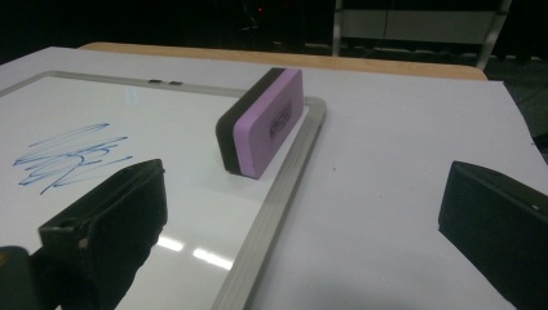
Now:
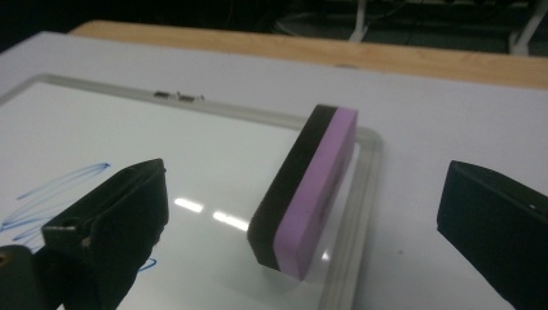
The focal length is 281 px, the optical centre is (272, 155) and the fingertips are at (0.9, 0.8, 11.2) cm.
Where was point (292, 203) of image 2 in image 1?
[247, 110]
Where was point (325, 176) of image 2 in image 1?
[271, 99]
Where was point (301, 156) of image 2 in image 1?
[257, 91]
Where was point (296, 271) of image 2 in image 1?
[251, 164]
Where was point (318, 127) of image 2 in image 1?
[270, 78]
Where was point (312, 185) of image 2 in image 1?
[262, 103]
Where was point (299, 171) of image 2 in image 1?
[254, 97]
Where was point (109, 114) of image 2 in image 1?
[109, 94]
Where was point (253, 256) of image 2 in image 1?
[221, 159]
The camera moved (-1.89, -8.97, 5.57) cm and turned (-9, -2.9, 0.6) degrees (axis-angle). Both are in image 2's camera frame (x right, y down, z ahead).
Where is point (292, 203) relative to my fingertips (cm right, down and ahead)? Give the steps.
Match in image 1: (247, 110)
Lens distortion: small
Corrected for the turn = (247, 110) rotated by (9, 2.9, -0.6) degrees = (260, 64)
Shift in y = 64 - 203 = -139 px
Pixels from centre = 64 - 155 = -91 px
Depth = (focal length · move down - pixels from centre · move ahead) / shift = (281 · (-8.97) - (-91) · 5.57) / (-139) = (-2520.57 - (-506.87)) / (-139) = -2013.7 / (-139) = 14.5 cm
Right of the camera = (x - centre x) · depth / focal length = (292 - 272) · 14.5 / 281 = 1.0 cm
Down from the camera = (y - centre y) · depth / focal length = (203 - 155) · 14.5 / 281 = 2.5 cm
Offset = (right, down, depth) - fingertips = (1.0, 2.5, 14.5) - (0.9, 0.8, 11.2) = (0.1, 1.7, 3.3) cm
Between the fingers? no
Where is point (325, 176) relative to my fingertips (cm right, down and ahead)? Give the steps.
Match in image 1: (271, 99)
Lens distortion: small
Corrected for the turn = (271, 99) rotated by (9, 2.9, -0.6) degrees = (285, 51)
Shift in y = 51 - 176 = -125 px
Pixels from centre = 51 - 155 = -104 px
Depth = (focal length · move down - pixels from centre · move ahead) / shift = (281 · (-8.97) - (-104) · 5.57) / (-125) = (-2520.57 - (-579.28)) / (-125) = -1941.29 / (-125) = 15.5 cm
Right of the camera = (x - centre x) · depth / focal length = (325 - 272) · 15.5 / 281 = 2.9 cm
Down from the camera = (y - centre y) · depth / focal length = (176 - 155) · 15.5 / 281 = 1.2 cm
Offset = (right, down, depth) - fingertips = (2.9, 1.2, 15.5) - (0.9, 0.8, 11.2) = (2.0, 0.4, 4.3) cm
Between the fingers? no
